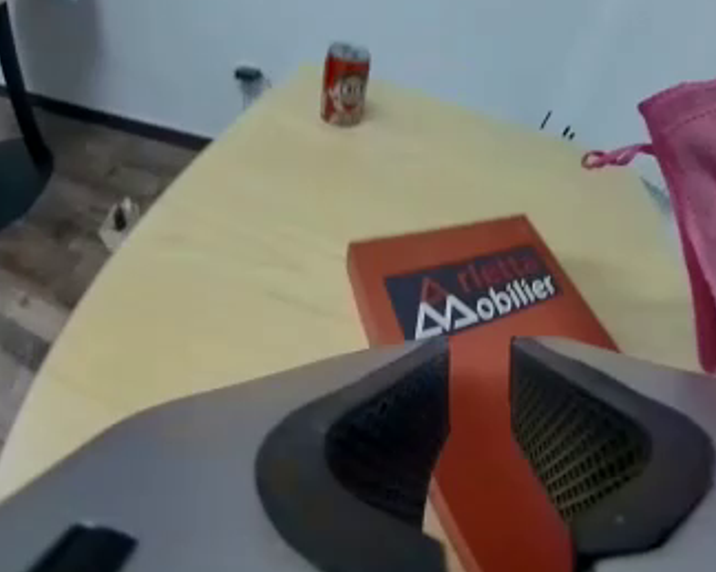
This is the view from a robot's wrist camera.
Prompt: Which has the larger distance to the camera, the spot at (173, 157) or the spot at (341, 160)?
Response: spot at (173, 157)

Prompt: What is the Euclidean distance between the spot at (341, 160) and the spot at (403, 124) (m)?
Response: 0.115

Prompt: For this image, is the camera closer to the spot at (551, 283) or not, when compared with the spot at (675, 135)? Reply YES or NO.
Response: NO.

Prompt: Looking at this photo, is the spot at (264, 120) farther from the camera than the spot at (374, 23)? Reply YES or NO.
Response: NO.

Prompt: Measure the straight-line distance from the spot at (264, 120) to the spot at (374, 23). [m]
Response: 0.738

